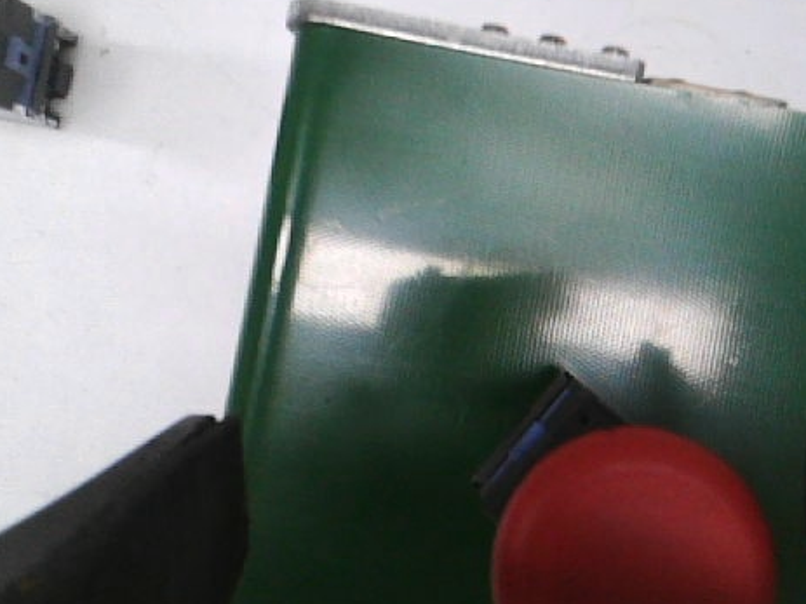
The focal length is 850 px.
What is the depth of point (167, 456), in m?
0.089
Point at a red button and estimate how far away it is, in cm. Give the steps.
Position in the image: (636, 571)
Edges: (493, 567), (775, 584)
Apparent span = sqrt((775 - 493)**2 + (584 - 567)**2) = 283 px
Actual span ~ 3.7 cm
Depth = focal length * actual span / apparent span = 850 * 3.7 / 283 = 11.1 cm
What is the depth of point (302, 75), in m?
0.189
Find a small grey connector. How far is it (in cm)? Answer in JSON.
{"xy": [18, 54], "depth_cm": 23.0}
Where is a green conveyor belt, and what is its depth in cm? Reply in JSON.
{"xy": [662, 274], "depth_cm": 18.9}
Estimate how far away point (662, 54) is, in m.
0.259
